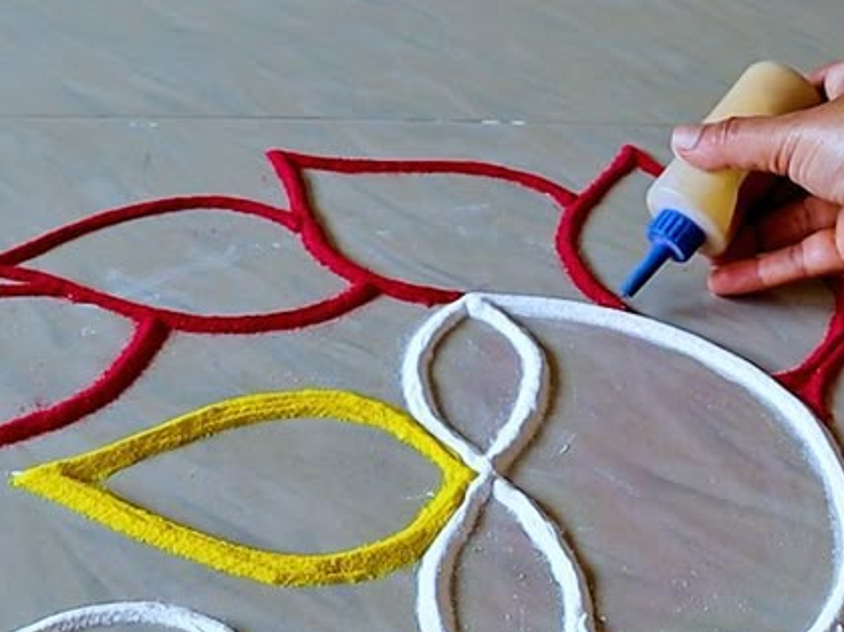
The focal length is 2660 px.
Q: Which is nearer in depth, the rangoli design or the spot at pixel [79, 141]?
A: rangoli design
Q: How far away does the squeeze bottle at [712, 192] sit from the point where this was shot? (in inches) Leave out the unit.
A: 44.4
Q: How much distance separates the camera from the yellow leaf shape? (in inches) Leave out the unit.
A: 40.9
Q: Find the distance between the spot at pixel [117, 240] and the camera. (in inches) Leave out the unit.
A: 46.7
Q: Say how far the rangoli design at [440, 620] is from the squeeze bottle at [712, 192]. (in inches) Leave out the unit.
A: 9.4
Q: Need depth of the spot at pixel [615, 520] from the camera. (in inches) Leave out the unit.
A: 41.7
